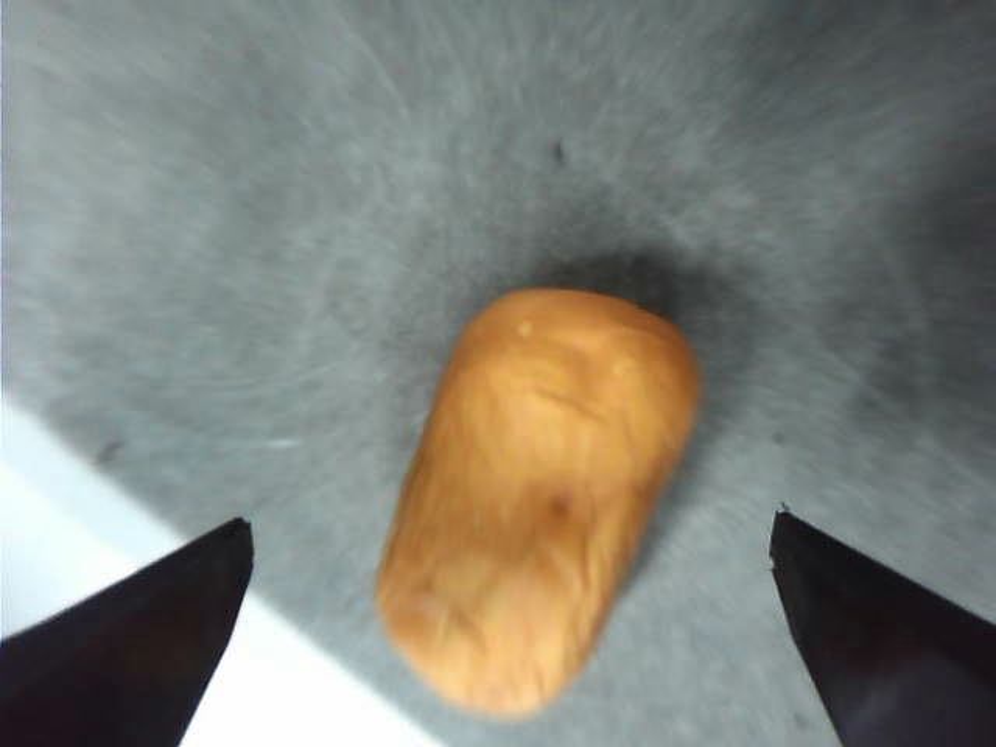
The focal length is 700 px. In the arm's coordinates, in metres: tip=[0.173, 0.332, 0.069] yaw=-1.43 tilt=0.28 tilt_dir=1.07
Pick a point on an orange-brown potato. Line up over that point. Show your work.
Orange-brown potato: pixel (537, 490)
Going straight down, the gripper lands at: (516, 539)
Error right in the image ≈ 0.005 m
Error up in the image ≈ 0.011 m
Image right, in the arm's axes = (cos(yaw), sin(yaw)) = (cos(-1.43), sin(-1.43)) = (0.140, -0.990)
Image up, in the arm's axes = (-sin(yaw), cos(yaw)) = (0.990, 0.140)
Move = error right · image right + error up · image up = 0.005 · (0.140, -0.990) + 0.011 · (0.990, 0.140) = (0.012, -0.003) m
Goal = tip + move = (0.173, 0.332) + (0.012, -0.003) = (0.185, 0.329) m
Length of the move = √(0.012² + (-0.003)²) = 0.012 m
Lined up before the move (within 0.02 m)? 0.012 < 0.02, so yes
